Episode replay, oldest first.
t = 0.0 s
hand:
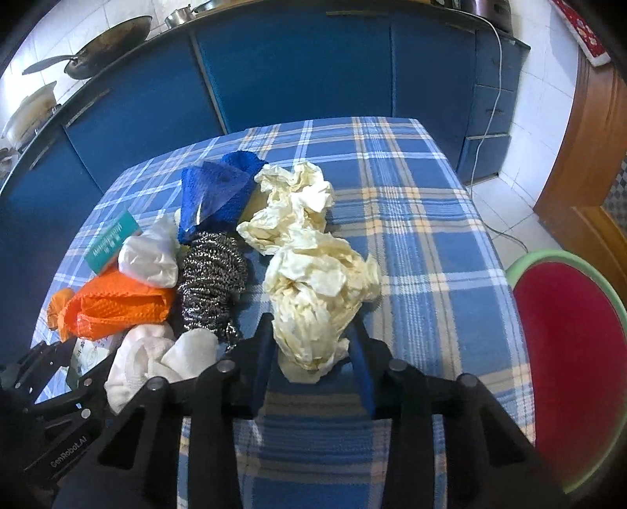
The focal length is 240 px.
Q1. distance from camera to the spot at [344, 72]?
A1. 46.0 centimeters.

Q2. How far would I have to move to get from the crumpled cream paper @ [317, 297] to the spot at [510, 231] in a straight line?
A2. 111.9 centimeters.

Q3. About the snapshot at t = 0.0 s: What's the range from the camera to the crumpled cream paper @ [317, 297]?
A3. 10.1 centimeters.

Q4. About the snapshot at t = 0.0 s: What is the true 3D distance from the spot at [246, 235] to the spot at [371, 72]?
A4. 61.1 centimeters.

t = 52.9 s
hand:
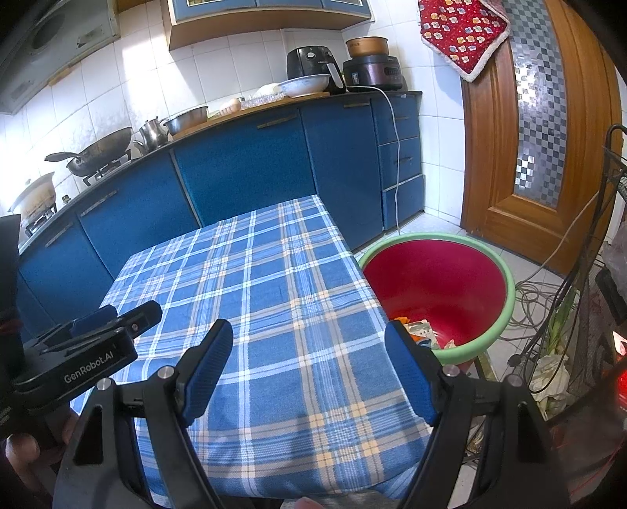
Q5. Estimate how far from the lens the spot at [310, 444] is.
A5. 16.0 centimeters.

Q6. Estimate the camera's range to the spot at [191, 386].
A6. 6.8 centimeters.

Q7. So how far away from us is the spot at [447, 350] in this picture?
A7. 22.7 centimeters.

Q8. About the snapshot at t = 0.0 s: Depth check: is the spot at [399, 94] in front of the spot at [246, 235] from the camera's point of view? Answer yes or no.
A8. No.

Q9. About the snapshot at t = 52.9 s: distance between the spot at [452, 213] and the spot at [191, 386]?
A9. 155.1 centimeters.

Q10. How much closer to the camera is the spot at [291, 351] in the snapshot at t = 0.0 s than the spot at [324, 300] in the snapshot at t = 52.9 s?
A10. 19.2 centimeters.

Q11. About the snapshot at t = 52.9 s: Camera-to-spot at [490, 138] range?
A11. 77.9 centimeters.

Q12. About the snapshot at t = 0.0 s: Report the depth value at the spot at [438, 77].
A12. 51.1 centimeters.

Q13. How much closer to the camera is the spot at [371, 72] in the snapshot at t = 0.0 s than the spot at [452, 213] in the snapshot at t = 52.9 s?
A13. 80.4 centimeters.

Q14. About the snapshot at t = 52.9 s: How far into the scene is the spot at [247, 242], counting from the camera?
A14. 46.1 centimeters.

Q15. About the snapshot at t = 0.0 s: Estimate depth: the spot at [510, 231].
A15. 78.4 centimeters.

